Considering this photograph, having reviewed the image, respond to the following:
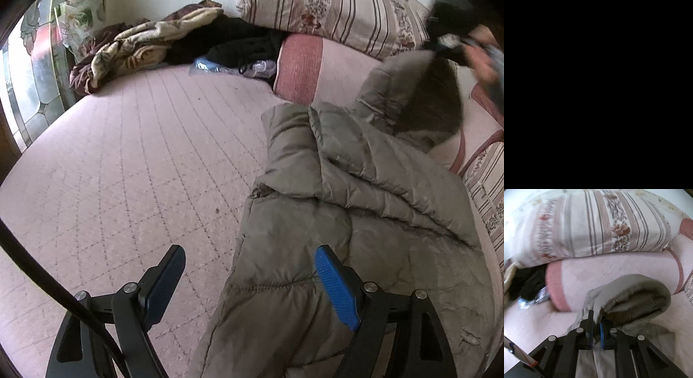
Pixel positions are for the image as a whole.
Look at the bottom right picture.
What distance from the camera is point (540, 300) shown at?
1.329ft

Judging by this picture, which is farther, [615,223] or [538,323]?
[538,323]

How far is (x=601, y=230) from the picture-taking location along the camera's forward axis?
27.0 cm

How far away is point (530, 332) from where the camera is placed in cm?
28.2

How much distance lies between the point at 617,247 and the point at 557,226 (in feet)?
0.802

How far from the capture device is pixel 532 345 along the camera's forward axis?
0.783ft

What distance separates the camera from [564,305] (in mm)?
387

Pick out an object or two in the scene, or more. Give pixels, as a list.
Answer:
- hood (629, 295)

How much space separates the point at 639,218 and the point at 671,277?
34.2 centimetres

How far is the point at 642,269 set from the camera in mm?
356

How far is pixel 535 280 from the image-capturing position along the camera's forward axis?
0.408 meters

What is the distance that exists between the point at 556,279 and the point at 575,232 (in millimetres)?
205

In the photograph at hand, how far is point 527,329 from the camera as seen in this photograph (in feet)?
0.950

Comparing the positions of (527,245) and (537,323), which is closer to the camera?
(527,245)

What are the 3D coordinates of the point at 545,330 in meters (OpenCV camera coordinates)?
(-0.234, 0.208, 0.309)

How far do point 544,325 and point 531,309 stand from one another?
133 millimetres

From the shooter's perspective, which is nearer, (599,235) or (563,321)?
(599,235)

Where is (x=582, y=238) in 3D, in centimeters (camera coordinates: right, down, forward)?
(-5.4, -15.8, 28.3)
